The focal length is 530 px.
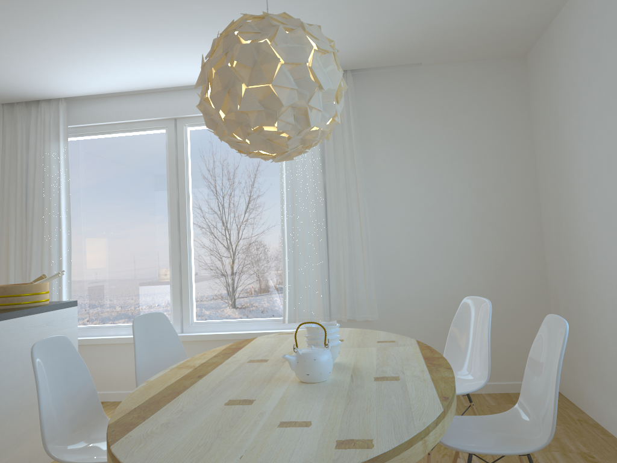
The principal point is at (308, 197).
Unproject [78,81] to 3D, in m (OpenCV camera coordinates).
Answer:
(-1.91, -0.97, 4.42)

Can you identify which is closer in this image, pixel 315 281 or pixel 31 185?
pixel 315 281

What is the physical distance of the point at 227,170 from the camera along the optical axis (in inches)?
188

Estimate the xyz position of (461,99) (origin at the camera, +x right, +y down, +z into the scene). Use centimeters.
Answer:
(128, -83, 447)

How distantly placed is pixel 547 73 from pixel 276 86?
2.73 metres

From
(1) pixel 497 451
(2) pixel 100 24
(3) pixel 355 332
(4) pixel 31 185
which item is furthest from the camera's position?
(4) pixel 31 185

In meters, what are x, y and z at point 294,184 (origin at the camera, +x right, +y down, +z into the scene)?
(-0.12, -0.11, 4.49)

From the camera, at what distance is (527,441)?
6.42ft

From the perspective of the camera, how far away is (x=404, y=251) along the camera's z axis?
4.41 metres

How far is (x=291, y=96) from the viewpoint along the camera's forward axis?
2.03m

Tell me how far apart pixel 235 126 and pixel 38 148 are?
3496mm

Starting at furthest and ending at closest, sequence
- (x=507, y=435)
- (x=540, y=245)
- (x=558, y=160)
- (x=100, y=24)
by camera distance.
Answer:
(x=540, y=245) → (x=558, y=160) → (x=100, y=24) → (x=507, y=435)

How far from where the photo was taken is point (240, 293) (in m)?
4.65

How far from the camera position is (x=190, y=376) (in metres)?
2.13

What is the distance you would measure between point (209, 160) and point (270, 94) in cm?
289

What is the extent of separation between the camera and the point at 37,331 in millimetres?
3219

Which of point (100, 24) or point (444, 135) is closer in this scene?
point (100, 24)

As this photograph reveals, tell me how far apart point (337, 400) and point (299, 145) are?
1.01 m

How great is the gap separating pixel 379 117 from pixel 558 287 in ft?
6.34

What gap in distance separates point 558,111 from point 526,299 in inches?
59.1

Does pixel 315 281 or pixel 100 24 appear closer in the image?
pixel 100 24

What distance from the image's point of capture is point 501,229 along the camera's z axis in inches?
170

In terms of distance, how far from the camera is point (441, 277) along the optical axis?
4.35 m
